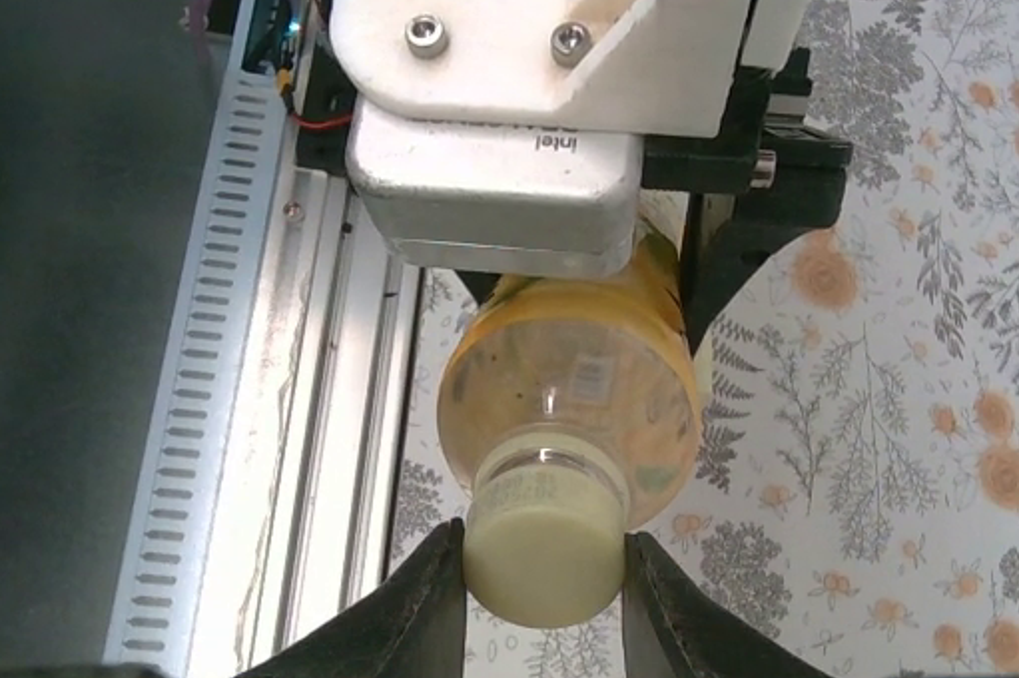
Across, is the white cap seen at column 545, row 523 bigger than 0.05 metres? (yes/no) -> no
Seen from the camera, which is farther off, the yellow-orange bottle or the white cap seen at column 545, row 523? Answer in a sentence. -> Comparing the white cap seen at column 545, row 523 and the yellow-orange bottle, the more distant object is the yellow-orange bottle.
